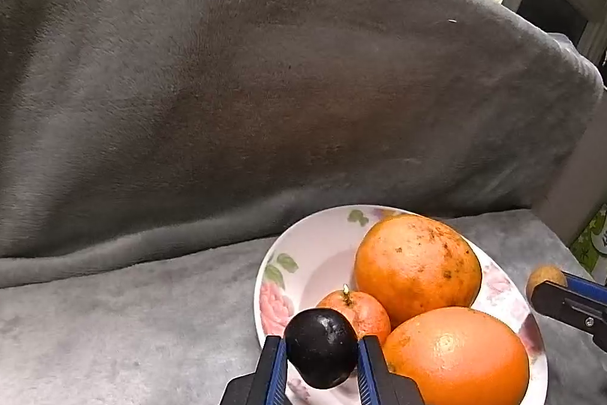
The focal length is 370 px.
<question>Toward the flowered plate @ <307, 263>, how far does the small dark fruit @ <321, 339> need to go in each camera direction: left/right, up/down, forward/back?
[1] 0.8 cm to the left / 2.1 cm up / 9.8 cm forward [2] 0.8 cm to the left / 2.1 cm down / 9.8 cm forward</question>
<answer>1</answer>
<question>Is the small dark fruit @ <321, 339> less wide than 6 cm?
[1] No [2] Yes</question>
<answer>2</answer>
